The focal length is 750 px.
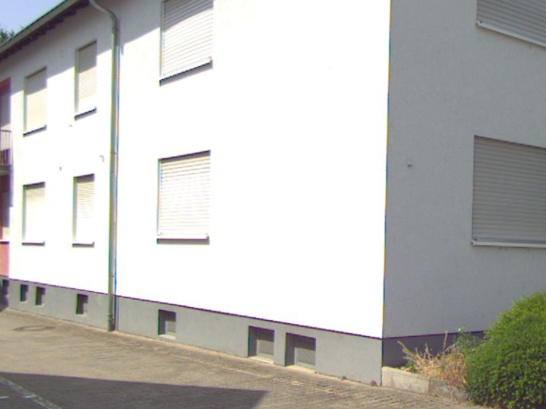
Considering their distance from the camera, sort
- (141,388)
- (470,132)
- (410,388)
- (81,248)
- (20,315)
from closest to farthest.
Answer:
1. (410,388)
2. (141,388)
3. (470,132)
4. (81,248)
5. (20,315)

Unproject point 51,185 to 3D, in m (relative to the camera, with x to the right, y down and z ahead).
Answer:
(-5.14, -0.39, 18.66)

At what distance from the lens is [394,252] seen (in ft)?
28.9

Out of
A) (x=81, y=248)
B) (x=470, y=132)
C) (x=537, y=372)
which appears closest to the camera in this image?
(x=537, y=372)

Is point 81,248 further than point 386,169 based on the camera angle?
Yes

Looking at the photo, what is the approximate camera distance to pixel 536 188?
1037 centimetres

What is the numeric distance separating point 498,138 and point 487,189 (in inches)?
27.7

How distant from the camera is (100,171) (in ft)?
52.9

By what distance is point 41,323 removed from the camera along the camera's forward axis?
17.0 meters

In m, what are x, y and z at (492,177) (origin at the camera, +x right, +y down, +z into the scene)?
(2.96, -0.36, 9.86)

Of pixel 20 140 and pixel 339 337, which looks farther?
pixel 20 140

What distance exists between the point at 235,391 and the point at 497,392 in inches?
114

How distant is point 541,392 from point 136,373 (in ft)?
17.6

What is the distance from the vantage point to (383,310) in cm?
871

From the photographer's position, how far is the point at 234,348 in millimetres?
11408

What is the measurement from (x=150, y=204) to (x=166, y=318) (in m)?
1.99

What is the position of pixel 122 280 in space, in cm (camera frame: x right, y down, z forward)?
(-286, 145, 1500)

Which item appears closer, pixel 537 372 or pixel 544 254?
pixel 537 372

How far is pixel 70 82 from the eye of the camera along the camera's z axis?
17.8 m

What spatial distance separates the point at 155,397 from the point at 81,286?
9136 millimetres

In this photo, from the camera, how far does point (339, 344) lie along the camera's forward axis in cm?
926

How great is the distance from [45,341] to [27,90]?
9.06 metres

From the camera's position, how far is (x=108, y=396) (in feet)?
27.0
